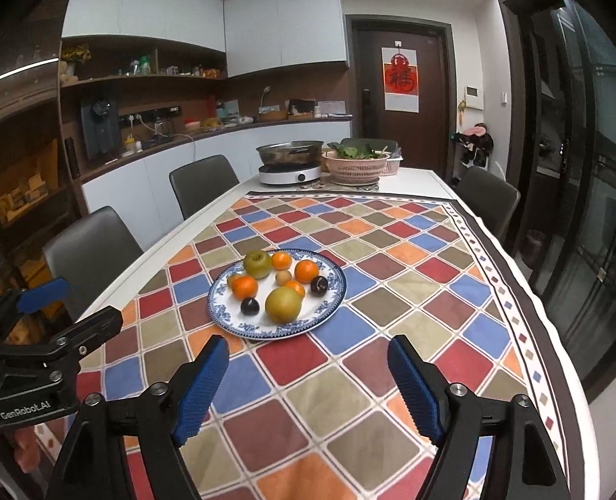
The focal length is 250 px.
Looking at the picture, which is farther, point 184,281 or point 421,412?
point 184,281

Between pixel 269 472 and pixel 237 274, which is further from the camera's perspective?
pixel 237 274

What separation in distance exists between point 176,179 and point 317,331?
874 mm

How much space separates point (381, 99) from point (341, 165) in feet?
5.727

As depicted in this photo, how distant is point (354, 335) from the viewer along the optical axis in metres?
0.304

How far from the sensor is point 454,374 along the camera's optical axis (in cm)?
23.2

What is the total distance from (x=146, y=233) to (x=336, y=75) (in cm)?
192.6

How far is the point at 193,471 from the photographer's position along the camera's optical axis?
15.2 centimetres

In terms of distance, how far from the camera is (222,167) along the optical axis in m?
1.102

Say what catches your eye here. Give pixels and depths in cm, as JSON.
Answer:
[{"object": "blue-and-white patterned plate", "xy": [223, 310], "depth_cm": 34.7}, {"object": "steel pot", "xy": [290, 158], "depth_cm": 85.4}, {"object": "yellow-green pear", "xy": [283, 305], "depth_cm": 31.3}, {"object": "green apple", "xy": [257, 263], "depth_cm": 39.8}]

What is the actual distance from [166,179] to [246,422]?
51.51 inches

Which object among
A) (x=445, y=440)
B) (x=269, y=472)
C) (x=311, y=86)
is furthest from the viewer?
(x=311, y=86)

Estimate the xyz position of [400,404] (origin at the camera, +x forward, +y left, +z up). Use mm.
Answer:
(212, -97, -158)

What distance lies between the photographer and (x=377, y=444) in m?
0.178

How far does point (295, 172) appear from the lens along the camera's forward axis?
86.2 cm

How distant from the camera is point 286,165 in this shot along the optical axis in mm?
893

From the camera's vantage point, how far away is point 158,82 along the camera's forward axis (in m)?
1.254

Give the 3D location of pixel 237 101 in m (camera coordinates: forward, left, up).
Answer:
(2.074, 0.670, 1.446)
